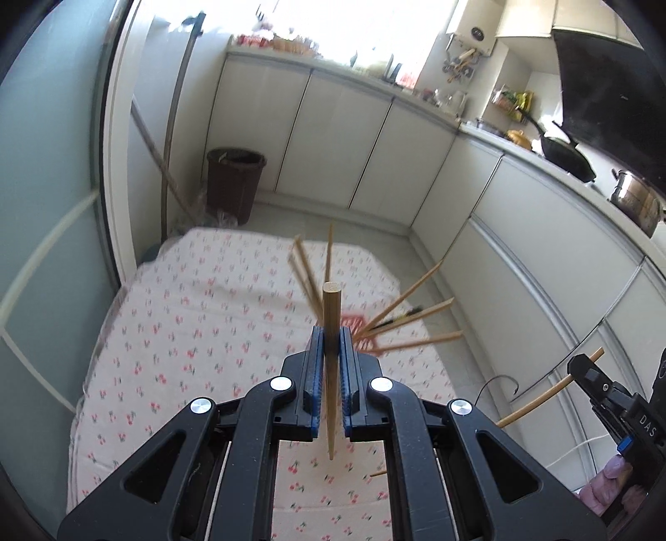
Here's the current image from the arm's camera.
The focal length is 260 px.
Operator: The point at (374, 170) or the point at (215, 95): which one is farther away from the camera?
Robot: The point at (374, 170).
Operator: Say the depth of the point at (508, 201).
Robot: Roughly 80.3 cm.
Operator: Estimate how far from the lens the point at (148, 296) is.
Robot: Roughly 36.8 cm.
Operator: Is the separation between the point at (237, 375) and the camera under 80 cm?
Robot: Yes.
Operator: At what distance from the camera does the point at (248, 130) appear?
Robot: Roughly 101.6 cm.
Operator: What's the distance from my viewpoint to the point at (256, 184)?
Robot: Roughly 100.9 cm.
